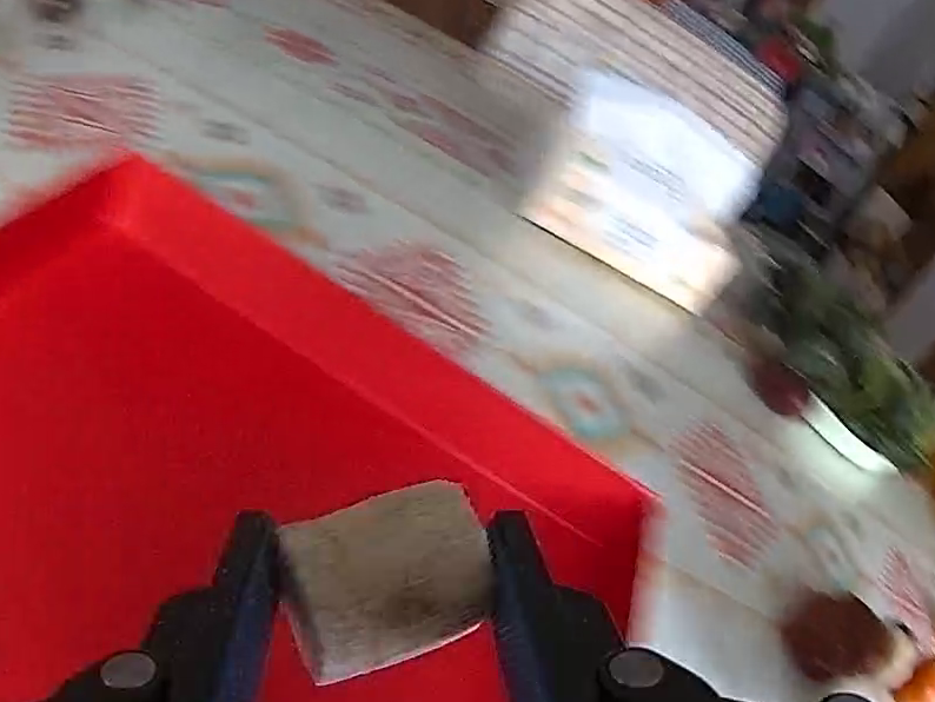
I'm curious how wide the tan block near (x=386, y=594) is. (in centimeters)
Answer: roughly 3.2 centimeters
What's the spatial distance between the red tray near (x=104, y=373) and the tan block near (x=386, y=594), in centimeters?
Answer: About 14.8 centimeters.
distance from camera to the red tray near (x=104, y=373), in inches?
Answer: About 8.6 inches from the camera.
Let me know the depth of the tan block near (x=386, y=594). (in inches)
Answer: I'd estimate 4.1 inches.
